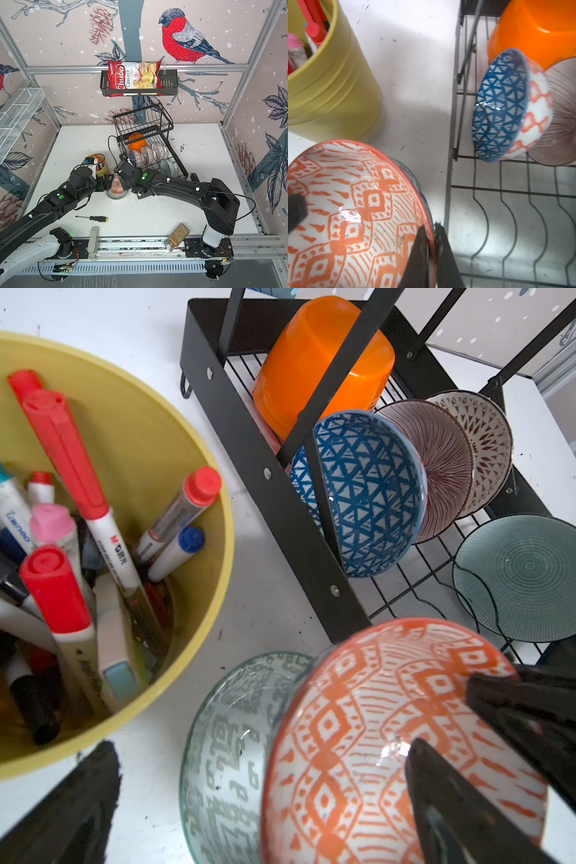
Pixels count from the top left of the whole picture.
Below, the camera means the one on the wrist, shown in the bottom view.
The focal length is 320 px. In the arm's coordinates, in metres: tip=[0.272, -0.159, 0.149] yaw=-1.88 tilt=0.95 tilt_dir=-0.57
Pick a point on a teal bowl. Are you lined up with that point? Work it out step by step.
Teal bowl: at (529, 577)
Where the gripper would land if lowered straight down: (186, 742)
Error right in the image ~ 0.296 m
Error up in the image ~ 0.124 m
Image right, in the arm's axes = (cos(yaw), sin(yaw)) = (cos(-1.88), sin(-1.88)) = (-0.304, -0.953)
Image up, in the arm's axes = (-sin(yaw), cos(yaw)) = (0.953, -0.304)
Move = error right * image right + error up * image up = 0.296 * (-0.304, -0.953) + 0.124 * (0.953, -0.304) = (0.028, -0.320) m
Goal = tip + move = (0.272, -0.159) + (0.028, -0.320) = (0.300, -0.479) m
Length of the move = sqrt(0.028**2 + (-0.320)**2) = 0.321 m
Lined up (within 0.02 m)? 0.321 >= 0.02, so no
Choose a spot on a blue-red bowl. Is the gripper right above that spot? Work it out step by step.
Blue-red bowl: at (360, 492)
Where the gripper would land if lowered straight down: (186, 742)
Error right in the image ~ 0.128 m
Error up in the image ~ 0.184 m
Image right, in the arm's axes = (cos(yaw), sin(yaw)) = (cos(-1.88), sin(-1.88)) = (-0.304, -0.953)
Image up, in the arm's axes = (-sin(yaw), cos(yaw)) = (0.953, -0.304)
Move = error right * image right + error up * image up = 0.128 * (-0.304, -0.953) + 0.184 * (0.953, -0.304) = (0.136, -0.178) m
Goal = tip + move = (0.272, -0.159) + (0.136, -0.178) = (0.408, -0.337) m
Length of the move = sqrt(0.136**2 + (-0.178)**2) = 0.224 m
Lined up (within 0.02 m)? 0.224 >= 0.02, so no
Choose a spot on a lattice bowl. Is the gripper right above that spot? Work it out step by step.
Lattice bowl: at (485, 437)
Where the gripper would land if lowered straight down: (186, 742)
Error right in the image ~ 0.226 m
Error up in the image ~ 0.223 m
Image right, in the arm's axes = (cos(yaw), sin(yaw)) = (cos(-1.88), sin(-1.88)) = (-0.304, -0.953)
Image up, in the arm's axes = (-sin(yaw), cos(yaw)) = (0.953, -0.304)
Move = error right * image right + error up * image up = 0.226 * (-0.304, -0.953) + 0.223 * (0.953, -0.304) = (0.144, -0.283) m
Goal = tip + move = (0.272, -0.159) + (0.144, -0.283) = (0.416, -0.442) m
Length of the move = sqrt(0.144**2 + (-0.283)**2) = 0.318 m
Lined up (within 0.02 m)? 0.318 >= 0.02, so no
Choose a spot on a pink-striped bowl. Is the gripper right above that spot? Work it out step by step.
Pink-striped bowl: at (436, 458)
Where the gripper would land if lowered straight down: (186, 742)
Error right in the image ~ 0.174 m
Error up in the image ~ 0.196 m
Image right, in the arm's axes = (cos(yaw), sin(yaw)) = (cos(-1.88), sin(-1.88)) = (-0.304, -0.953)
Image up, in the arm's axes = (-sin(yaw), cos(yaw)) = (0.953, -0.304)
Move = error right * image right + error up * image up = 0.174 * (-0.304, -0.953) + 0.196 * (0.953, -0.304) = (0.134, -0.225) m
Goal = tip + move = (0.272, -0.159) + (0.134, -0.225) = (0.406, -0.384) m
Length of the move = sqrt(0.134**2 + (-0.225)**2) = 0.262 m
Lined up (within 0.02 m)? 0.262 >= 0.02, so no
